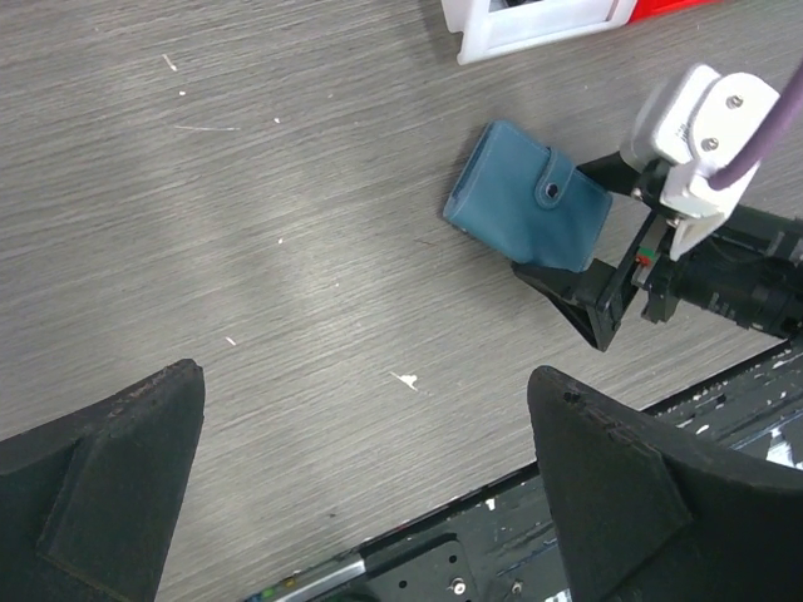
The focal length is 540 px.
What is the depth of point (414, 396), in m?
0.376
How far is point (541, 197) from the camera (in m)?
0.353
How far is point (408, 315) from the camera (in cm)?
36.7
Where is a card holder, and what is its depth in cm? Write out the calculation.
Pixel: (526, 203)
Edges: (503, 253), (562, 155)
Size in the image = √((562 − 503)² + (253 − 155)²) = 114 px
True size ≈ 7.5 cm
Depth = focal length × true size ÷ size in the image = 540 × 7.5 ÷ 114 = 35.5 cm
